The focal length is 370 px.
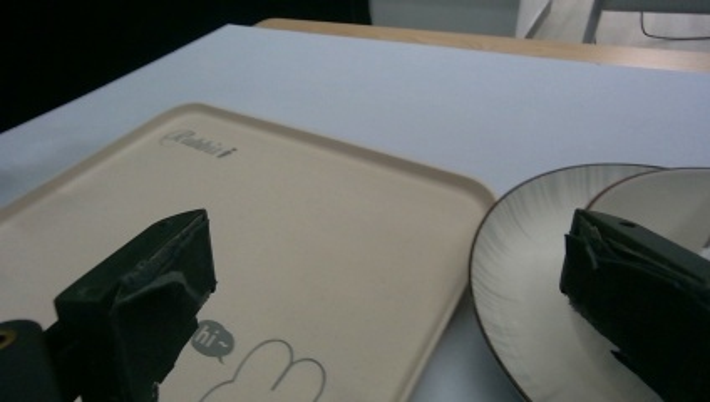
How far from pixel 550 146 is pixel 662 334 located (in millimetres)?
262

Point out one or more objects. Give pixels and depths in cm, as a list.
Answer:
- saucer (538, 277): 20.4 cm
- tray (277, 226): 27.0 cm

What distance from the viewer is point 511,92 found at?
361 millimetres

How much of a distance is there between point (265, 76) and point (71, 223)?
0.275m

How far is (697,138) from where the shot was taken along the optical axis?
0.916 feet

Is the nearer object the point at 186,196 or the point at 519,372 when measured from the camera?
the point at 519,372

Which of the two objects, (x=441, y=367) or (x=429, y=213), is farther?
(x=429, y=213)

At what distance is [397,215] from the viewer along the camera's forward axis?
261mm

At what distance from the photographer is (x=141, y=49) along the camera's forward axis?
2.585 ft

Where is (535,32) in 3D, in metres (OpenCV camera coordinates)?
(0.913, -0.849, 1.827)

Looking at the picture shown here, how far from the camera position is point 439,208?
0.260 m

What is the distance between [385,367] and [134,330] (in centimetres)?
15.0

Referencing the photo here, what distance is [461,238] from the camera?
9.38 inches

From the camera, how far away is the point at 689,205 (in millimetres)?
157

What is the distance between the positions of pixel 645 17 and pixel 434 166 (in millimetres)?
2264

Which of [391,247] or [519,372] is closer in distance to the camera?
[519,372]

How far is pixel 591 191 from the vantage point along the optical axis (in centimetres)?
22.7

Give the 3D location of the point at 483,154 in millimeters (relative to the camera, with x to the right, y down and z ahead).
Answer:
(106, -38, 299)
